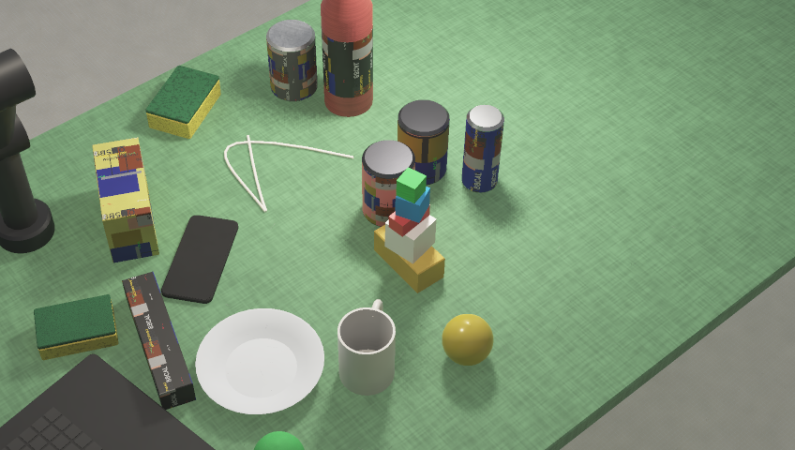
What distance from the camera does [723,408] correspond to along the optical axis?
249.9 centimetres

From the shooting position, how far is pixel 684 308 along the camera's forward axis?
5.444 ft

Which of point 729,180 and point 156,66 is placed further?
point 156,66

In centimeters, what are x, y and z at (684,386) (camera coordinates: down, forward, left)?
(33.4, 253.3, -59.4)

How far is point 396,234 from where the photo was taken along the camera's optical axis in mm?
1632

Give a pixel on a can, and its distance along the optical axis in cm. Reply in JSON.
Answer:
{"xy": [426, 136], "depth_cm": 172.1}

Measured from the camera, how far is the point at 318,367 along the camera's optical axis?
156.4cm

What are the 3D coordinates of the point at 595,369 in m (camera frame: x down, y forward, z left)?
(0.188, 1.592, -0.258)

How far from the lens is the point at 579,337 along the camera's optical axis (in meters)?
1.62

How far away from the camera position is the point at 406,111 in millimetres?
1747

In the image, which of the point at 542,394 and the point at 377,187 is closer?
the point at 542,394

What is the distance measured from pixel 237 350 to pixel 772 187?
2.689 feet

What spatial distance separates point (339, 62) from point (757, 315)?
4.215 feet

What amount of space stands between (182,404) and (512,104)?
0.72m

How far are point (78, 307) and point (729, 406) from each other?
144.1 cm

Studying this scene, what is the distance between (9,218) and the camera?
1673 millimetres

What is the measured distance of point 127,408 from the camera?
1.53m

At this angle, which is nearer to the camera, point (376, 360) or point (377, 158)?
point (376, 360)
